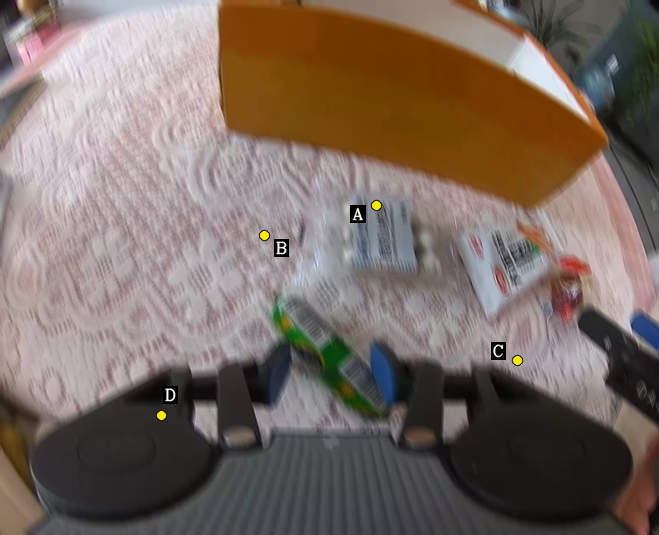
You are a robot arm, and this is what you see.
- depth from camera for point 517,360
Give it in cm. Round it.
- 20 cm
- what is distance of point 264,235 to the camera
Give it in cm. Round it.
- 20 cm
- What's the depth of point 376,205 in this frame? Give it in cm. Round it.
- 20 cm
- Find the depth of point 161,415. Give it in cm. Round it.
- 6 cm
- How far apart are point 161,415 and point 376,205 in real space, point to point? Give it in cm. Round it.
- 17 cm
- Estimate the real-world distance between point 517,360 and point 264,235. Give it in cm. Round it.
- 21 cm
